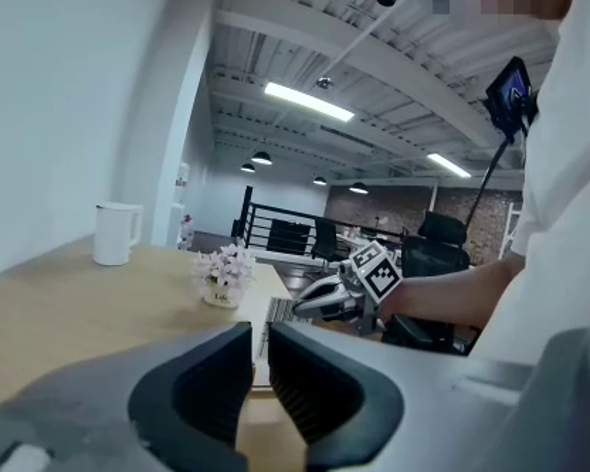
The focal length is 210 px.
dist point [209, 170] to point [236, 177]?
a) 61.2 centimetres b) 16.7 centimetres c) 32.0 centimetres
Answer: a
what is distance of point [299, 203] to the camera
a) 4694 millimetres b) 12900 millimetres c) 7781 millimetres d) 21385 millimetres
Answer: a
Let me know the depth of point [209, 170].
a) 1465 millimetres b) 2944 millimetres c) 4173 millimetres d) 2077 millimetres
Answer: c
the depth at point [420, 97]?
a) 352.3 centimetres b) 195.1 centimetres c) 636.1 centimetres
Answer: b
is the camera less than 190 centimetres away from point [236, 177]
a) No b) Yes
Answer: a
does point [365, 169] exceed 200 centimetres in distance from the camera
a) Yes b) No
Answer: a
